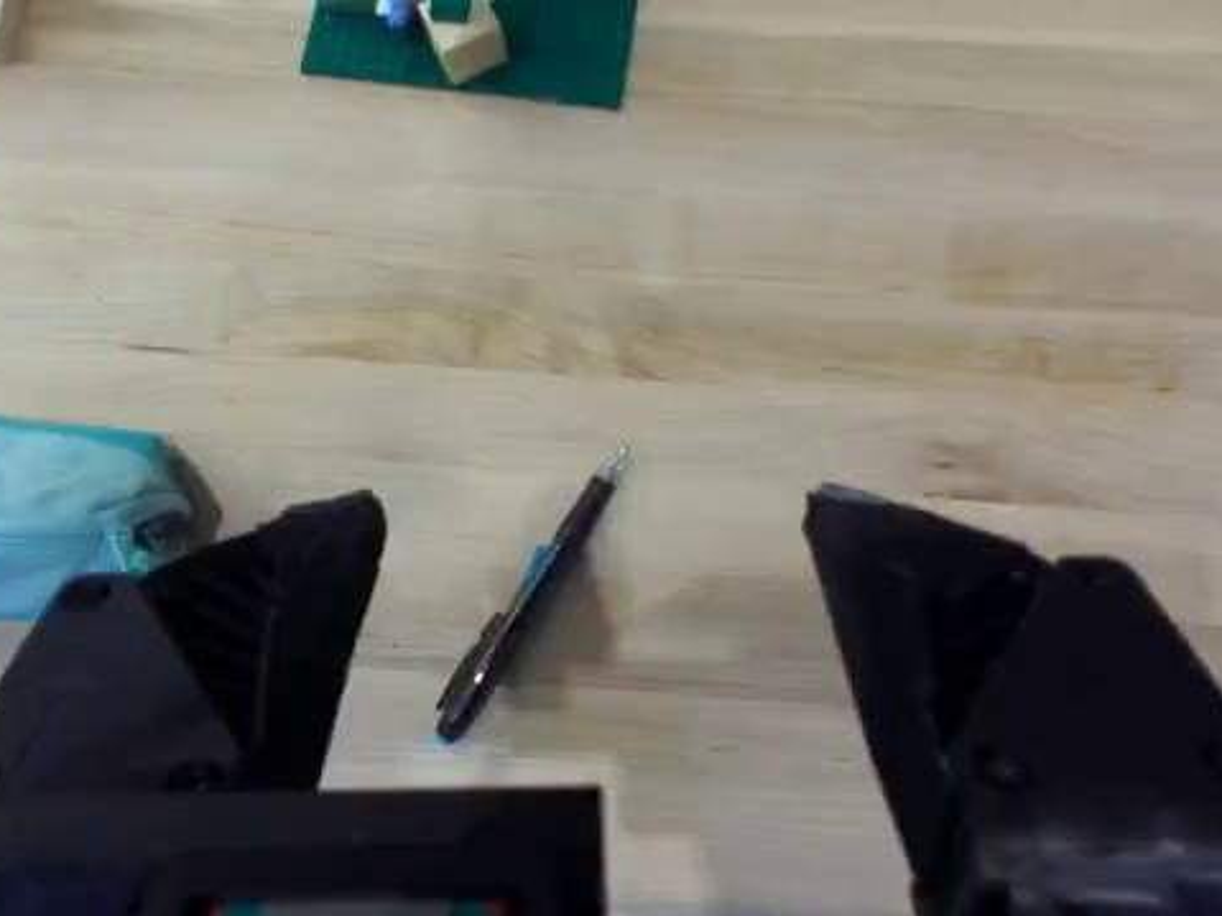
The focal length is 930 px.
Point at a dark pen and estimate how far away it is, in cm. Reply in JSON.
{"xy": [531, 593], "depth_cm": 39.3}
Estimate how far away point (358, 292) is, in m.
0.435
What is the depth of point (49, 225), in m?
0.448
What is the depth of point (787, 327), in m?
0.424
